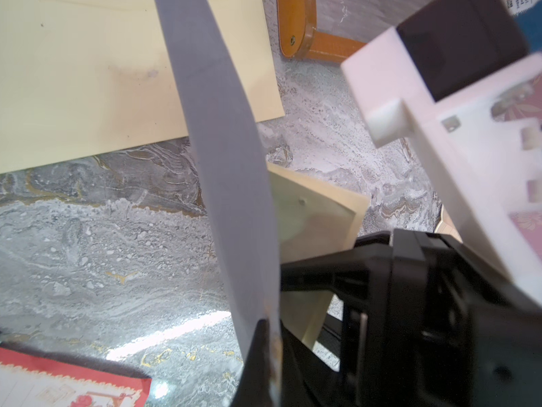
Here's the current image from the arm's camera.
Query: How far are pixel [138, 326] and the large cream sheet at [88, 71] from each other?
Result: 17.4 cm
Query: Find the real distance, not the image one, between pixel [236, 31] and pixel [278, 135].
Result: 8.7 cm
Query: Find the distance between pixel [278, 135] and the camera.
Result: 21.8 cm
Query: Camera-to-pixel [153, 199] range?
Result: 17.4 cm
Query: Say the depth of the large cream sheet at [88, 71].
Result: 14.8 cm
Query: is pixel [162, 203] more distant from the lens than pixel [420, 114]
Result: Yes
